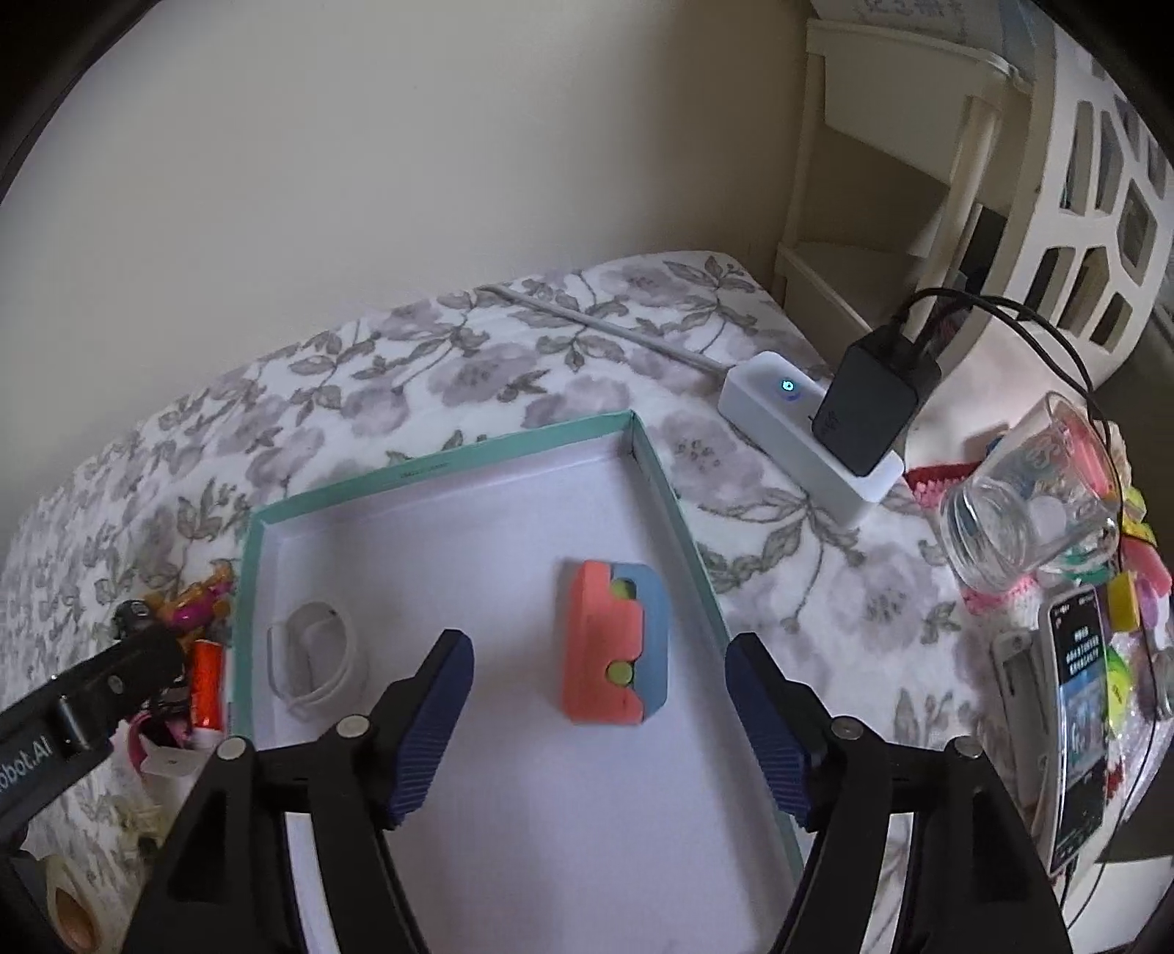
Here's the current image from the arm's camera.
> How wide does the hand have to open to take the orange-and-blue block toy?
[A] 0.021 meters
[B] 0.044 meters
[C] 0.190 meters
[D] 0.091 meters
[B]
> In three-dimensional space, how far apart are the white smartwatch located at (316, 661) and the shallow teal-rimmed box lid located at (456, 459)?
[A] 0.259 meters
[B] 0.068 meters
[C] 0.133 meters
[C]
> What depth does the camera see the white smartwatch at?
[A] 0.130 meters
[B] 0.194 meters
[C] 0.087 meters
[B]
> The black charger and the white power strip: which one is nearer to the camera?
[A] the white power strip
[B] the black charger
[B]
